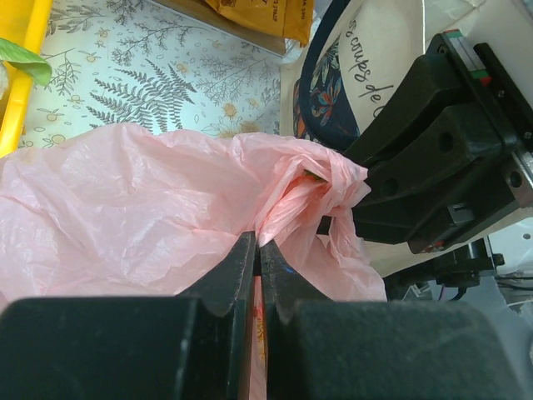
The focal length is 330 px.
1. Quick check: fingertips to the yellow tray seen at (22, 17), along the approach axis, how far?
It's 11 inches.
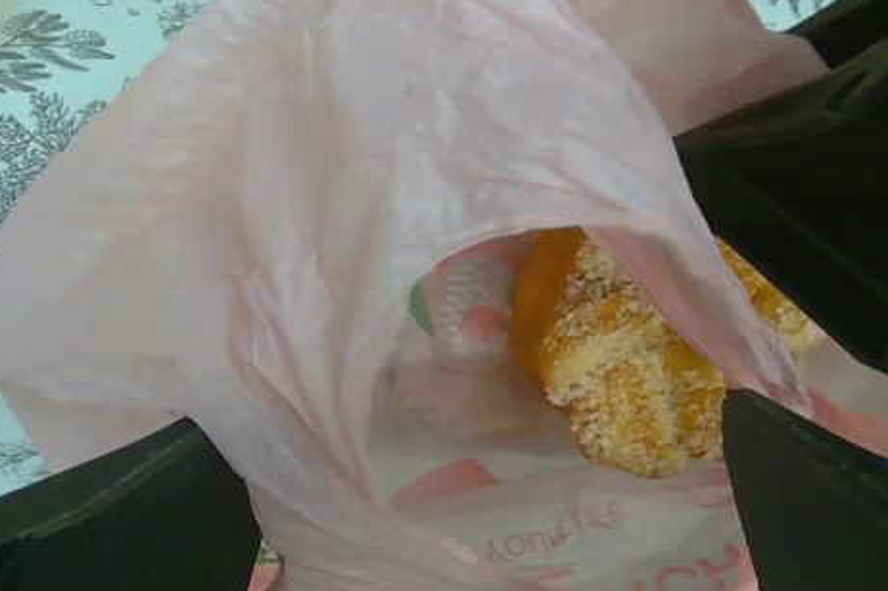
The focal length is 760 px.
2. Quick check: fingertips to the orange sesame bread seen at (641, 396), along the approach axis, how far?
It's 3 inches.
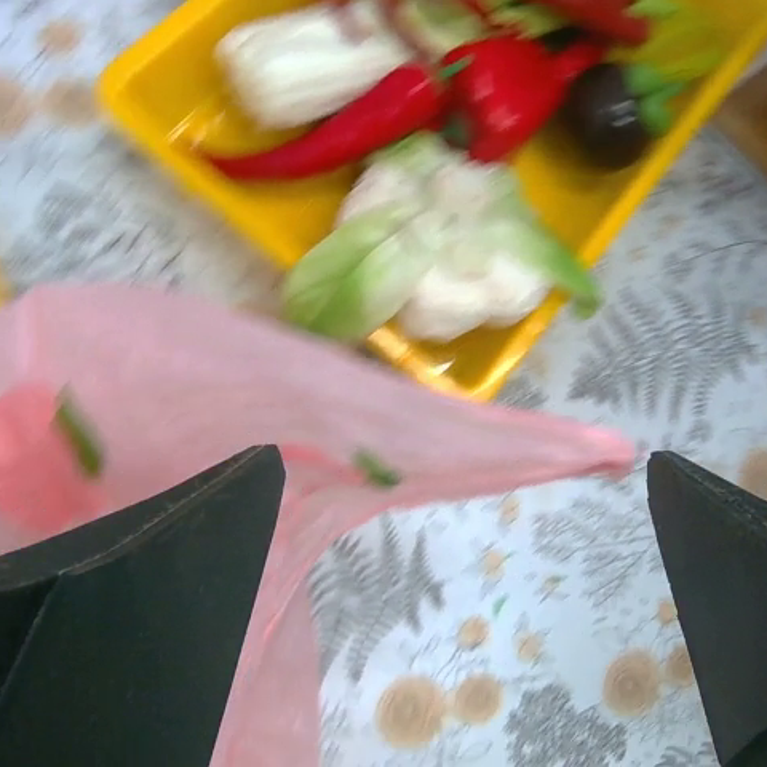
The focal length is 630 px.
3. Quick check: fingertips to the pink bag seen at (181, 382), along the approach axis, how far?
It's 3 inches.
